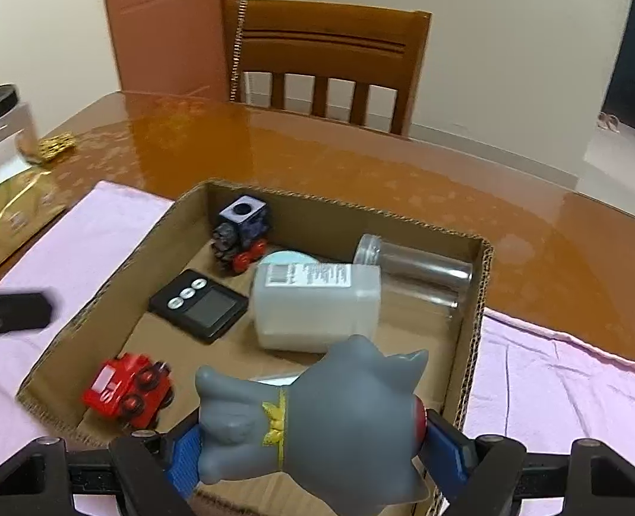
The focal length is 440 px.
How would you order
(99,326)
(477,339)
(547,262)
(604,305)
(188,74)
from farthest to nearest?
(188,74), (547,262), (604,305), (99,326), (477,339)

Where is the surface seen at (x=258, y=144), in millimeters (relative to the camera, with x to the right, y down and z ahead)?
(-77, -151, 567)

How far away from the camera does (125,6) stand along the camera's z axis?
1.41 meters

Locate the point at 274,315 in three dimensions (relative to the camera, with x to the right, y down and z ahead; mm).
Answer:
(-29, 38, 289)

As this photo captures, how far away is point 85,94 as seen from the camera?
1337mm

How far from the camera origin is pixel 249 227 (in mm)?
362

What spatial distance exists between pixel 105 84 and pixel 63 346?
1.48m

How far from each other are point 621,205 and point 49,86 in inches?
98.41

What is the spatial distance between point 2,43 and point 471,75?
6.067 ft

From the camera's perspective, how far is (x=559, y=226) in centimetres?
46.2

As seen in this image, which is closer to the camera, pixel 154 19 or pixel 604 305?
pixel 604 305

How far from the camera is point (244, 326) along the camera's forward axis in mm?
336

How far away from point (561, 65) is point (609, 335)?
1.74m

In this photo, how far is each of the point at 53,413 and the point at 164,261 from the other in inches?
6.08

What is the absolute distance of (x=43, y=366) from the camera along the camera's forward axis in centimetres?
23.6

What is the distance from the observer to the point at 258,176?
1.670 feet

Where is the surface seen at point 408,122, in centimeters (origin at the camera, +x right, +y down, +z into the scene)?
(17.2, -26.3, 80.9)

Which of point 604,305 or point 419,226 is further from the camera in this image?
point 604,305

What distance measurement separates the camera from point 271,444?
11.0 centimetres

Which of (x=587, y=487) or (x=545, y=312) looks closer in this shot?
(x=587, y=487)

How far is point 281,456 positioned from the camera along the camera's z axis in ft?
0.36

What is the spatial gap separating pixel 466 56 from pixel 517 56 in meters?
0.23

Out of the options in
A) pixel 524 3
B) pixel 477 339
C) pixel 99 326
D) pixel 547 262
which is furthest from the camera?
pixel 524 3
